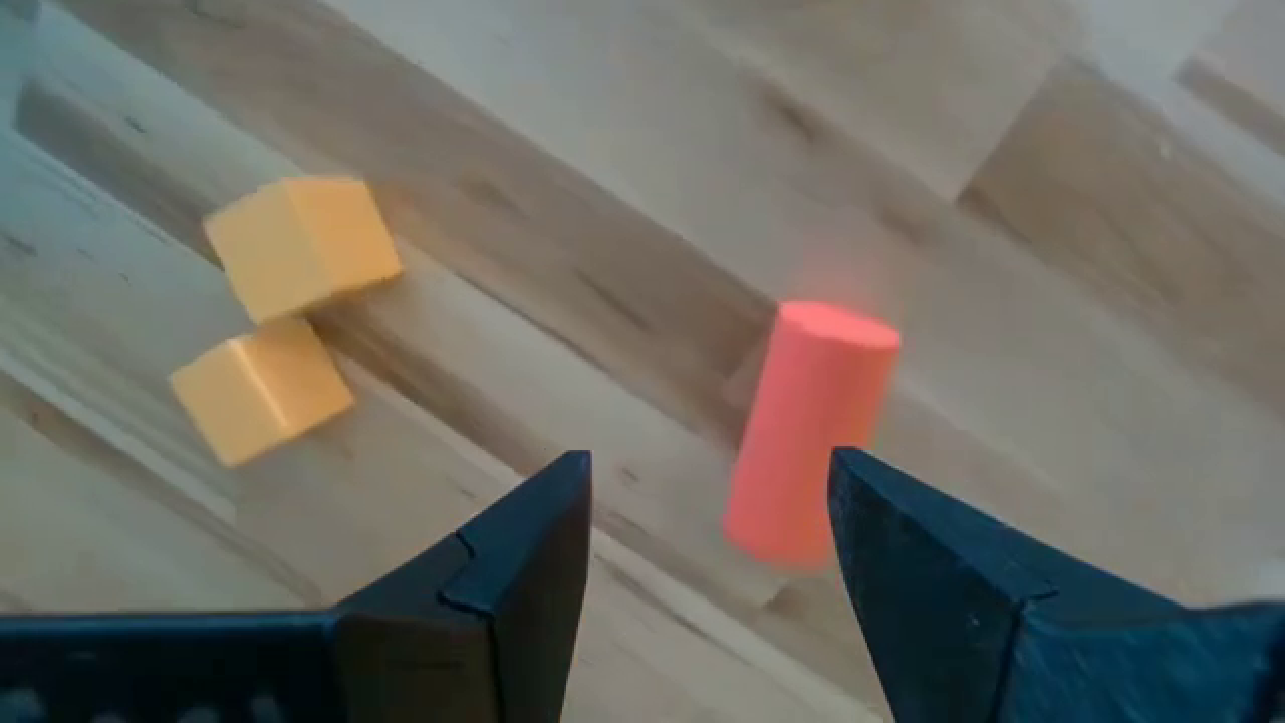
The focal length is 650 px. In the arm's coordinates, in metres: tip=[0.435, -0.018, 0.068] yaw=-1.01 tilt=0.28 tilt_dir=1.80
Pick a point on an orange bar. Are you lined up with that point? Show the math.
Orange bar: pixel (832, 348)
Going straight down, the gripper lands at: (756, 377)
Gap right in the picture: about 0.017 m
Gap up in the picture: about 0.010 m
Picture right, in the arm's axes = (cos(yaw), sin(yaw)) = (cos(-1.01), sin(-1.01)) = (0.532, -0.847)
Picture up, in the arm's axes = (-sin(yaw), cos(yaw)) = (0.847, 0.532)
Move = gap right * picture right + gap up * picture up = 0.017 * (0.532, -0.847) + 0.010 * (0.847, 0.532) = (0.018, -0.009) m
Target = tip + move = (0.435, -0.018) + (0.018, -0.009) = (0.453, -0.027) m
Length of the move = sqrt(0.018^2 + (-0.009)^2) = 0.02012 m
Lined up (within 0.02 m)? 0.02012 >= 0.02, so no
